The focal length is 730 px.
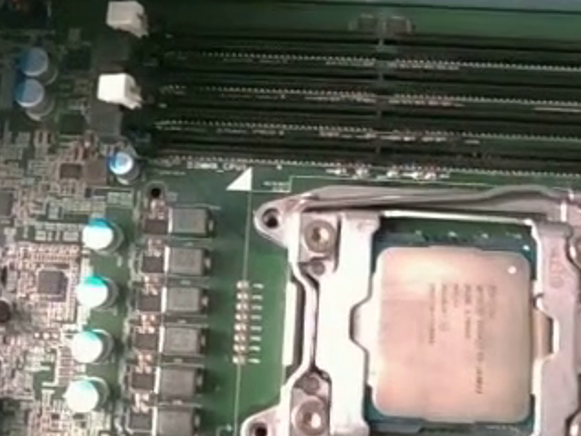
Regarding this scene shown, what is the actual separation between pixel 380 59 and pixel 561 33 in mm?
51

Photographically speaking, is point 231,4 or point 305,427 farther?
point 231,4

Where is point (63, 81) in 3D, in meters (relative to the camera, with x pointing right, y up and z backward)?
(-0.064, 0.038, -0.204)

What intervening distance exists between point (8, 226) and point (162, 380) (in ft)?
0.199

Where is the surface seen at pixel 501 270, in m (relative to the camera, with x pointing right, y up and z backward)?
(0.053, -0.013, -0.184)

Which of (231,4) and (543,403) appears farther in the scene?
(231,4)

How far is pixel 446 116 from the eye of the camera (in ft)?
0.648

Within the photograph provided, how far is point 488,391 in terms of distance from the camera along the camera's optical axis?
179mm

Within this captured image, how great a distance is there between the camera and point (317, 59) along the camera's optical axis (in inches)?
7.94

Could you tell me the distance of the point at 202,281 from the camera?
19.2 cm

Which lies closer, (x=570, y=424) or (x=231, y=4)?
(x=570, y=424)

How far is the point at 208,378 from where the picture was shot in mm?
188

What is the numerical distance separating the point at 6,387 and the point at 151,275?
4.8 cm

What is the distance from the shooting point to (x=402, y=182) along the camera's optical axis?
0.198 m

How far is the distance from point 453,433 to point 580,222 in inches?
2.51

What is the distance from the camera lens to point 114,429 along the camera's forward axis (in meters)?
0.187

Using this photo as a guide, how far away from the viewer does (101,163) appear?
0.645 ft
